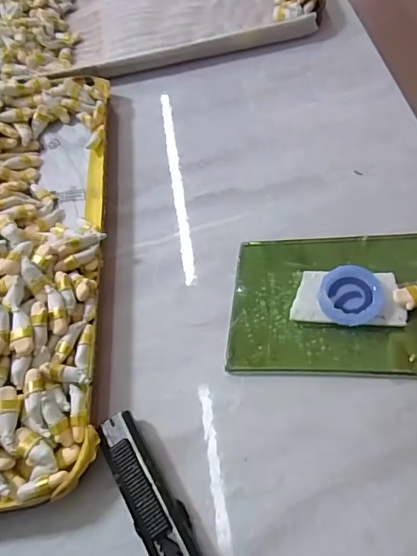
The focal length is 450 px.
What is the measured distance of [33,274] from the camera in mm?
202

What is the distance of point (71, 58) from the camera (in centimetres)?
31.6

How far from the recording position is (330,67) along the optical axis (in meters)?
0.277

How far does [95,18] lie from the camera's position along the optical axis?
0.339 meters

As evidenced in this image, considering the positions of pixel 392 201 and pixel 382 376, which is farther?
pixel 392 201

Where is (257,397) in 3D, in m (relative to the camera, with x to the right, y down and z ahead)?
(0.021, 0.049, 0.185)

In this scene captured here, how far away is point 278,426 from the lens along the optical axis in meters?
0.178

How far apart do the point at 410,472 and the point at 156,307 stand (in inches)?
4.94

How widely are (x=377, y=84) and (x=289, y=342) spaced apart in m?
0.175

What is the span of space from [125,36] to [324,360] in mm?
269

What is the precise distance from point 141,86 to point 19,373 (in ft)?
0.662

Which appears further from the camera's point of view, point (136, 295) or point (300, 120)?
point (300, 120)

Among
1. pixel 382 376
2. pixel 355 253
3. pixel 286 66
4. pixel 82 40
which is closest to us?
pixel 382 376

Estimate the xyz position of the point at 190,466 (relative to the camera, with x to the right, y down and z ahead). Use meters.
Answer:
(-0.006, 0.073, 0.177)

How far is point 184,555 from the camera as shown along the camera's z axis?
0.156 metres

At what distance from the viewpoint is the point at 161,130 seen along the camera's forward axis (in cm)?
27.5

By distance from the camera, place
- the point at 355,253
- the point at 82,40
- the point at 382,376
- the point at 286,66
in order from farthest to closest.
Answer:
the point at 82,40, the point at 286,66, the point at 355,253, the point at 382,376

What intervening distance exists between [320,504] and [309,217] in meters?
0.130

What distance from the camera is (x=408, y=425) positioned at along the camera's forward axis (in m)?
0.170

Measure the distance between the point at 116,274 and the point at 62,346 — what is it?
0.160 ft

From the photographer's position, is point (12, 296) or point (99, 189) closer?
point (12, 296)

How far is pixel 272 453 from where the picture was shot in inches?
6.85

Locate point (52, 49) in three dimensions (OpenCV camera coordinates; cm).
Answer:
(-10.8, -16.1, 32.0)
